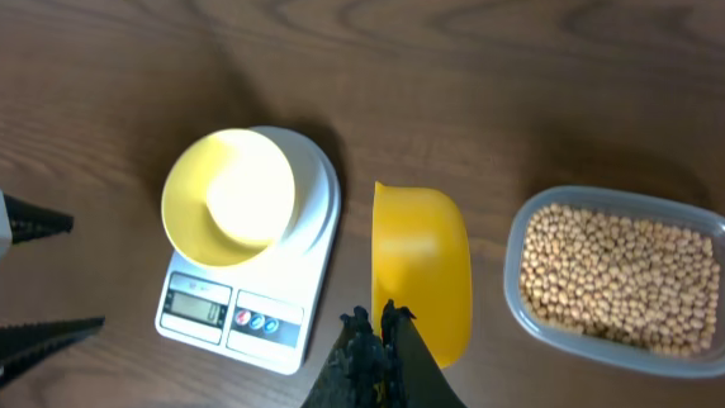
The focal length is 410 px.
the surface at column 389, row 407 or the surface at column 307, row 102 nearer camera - The surface at column 389, row 407.
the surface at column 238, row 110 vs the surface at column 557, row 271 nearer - The surface at column 557, row 271.
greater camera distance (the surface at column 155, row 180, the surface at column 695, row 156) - The surface at column 155, row 180.
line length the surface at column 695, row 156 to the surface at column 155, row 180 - 53.8 cm.
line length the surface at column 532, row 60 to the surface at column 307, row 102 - 23.8 cm.
